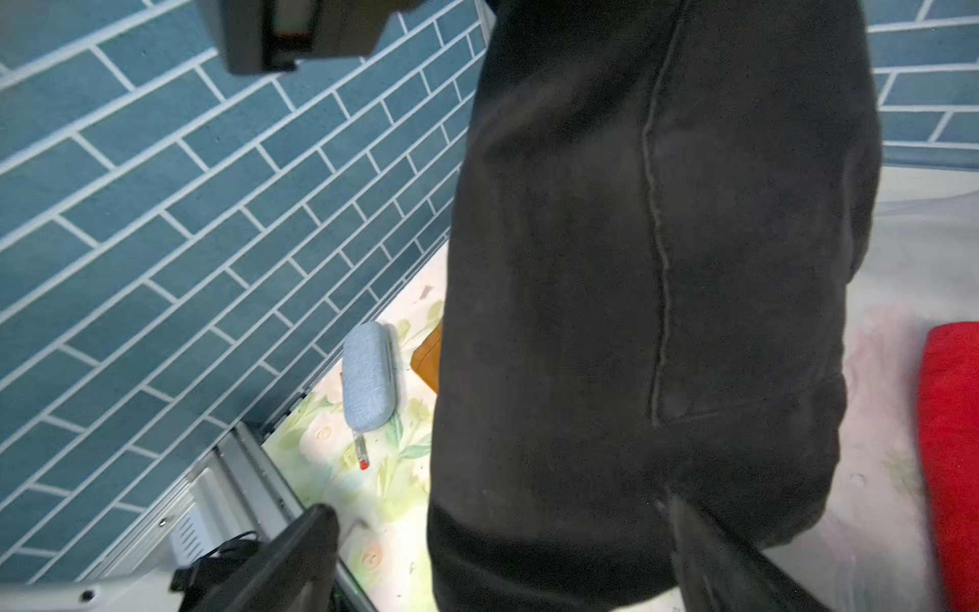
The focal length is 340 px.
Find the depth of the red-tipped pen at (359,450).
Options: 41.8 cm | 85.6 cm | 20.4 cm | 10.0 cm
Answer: 41.8 cm
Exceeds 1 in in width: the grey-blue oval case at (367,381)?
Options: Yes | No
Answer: Yes
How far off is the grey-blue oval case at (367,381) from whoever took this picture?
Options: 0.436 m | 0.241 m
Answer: 0.436 m
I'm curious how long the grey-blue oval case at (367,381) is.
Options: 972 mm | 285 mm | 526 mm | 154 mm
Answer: 154 mm
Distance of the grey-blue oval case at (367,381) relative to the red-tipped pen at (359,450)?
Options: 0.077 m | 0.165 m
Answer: 0.077 m
